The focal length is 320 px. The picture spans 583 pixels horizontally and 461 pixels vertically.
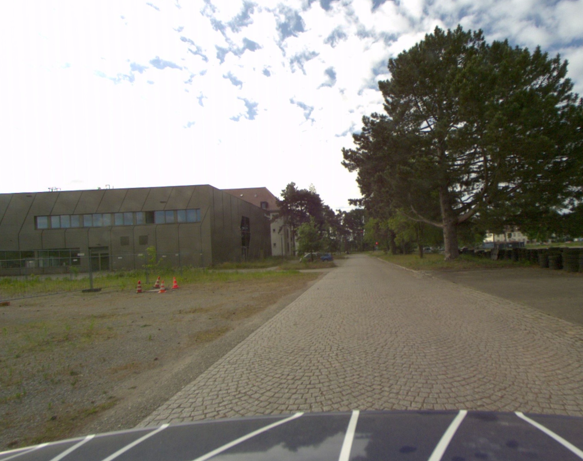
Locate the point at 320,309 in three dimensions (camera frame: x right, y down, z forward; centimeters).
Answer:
(92, 228, 906)

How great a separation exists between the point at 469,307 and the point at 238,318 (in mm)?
6365

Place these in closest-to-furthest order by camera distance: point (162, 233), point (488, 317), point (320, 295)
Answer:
point (488, 317) → point (320, 295) → point (162, 233)

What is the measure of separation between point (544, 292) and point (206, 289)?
14.4 m

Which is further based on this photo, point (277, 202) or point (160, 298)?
point (277, 202)

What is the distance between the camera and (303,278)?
67.7ft

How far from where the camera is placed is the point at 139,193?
141 ft

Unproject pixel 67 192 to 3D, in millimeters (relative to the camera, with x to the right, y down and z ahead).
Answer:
(-25738, -4283, 44795)

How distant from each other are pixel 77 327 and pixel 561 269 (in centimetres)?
1995

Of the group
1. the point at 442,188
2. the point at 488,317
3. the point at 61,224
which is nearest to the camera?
the point at 488,317

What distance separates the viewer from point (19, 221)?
150ft

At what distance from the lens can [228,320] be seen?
8733 mm

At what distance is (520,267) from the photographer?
57.3ft

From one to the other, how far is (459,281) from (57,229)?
1852 inches

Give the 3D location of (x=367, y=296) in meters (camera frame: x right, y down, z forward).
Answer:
(2.84, 2.40, 11.21)

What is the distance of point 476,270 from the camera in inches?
682

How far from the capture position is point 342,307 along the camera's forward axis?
9.03 metres

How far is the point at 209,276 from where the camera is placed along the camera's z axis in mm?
25321

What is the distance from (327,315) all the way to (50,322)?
770 centimetres

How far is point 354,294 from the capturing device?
1148 cm

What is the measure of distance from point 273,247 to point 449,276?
214 ft

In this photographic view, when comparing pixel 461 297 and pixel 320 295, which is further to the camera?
pixel 320 295
